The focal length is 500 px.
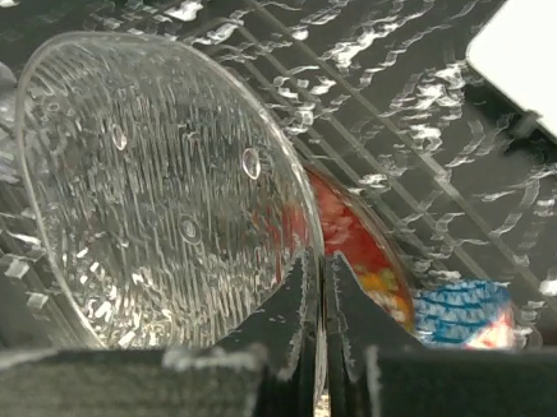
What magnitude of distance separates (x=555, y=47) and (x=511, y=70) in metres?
0.046

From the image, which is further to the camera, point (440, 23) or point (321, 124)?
point (440, 23)

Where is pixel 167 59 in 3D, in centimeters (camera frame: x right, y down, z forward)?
(-3.6, -4.9, 16.6)

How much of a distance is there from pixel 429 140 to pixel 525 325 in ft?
0.655

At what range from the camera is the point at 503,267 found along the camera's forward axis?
44.6 cm

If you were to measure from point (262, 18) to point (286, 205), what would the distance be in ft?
1.513

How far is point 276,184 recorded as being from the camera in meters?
0.159

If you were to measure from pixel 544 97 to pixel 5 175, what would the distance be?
524mm

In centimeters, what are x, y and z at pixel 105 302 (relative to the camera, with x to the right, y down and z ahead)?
(-7.0, 3.9, 21.3)

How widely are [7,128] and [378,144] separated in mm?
363

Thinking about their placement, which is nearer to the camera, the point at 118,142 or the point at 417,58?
the point at 118,142

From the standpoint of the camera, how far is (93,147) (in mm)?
195

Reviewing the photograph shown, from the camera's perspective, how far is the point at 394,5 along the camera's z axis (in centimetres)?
57.4

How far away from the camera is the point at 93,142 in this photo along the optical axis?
0.638ft

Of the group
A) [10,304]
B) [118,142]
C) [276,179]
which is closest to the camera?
[276,179]

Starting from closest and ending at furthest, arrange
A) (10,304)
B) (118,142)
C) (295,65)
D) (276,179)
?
1. (276,179)
2. (118,142)
3. (10,304)
4. (295,65)

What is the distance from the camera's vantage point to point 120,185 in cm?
19.8

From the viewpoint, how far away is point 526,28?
1.571 feet

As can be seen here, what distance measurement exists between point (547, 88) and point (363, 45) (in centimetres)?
20.0

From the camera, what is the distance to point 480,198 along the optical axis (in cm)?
47.4

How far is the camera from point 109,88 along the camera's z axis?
0.594 ft

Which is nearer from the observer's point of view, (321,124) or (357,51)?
(321,124)

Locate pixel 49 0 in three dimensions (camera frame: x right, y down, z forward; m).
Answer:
(-0.255, -0.233, 0.576)
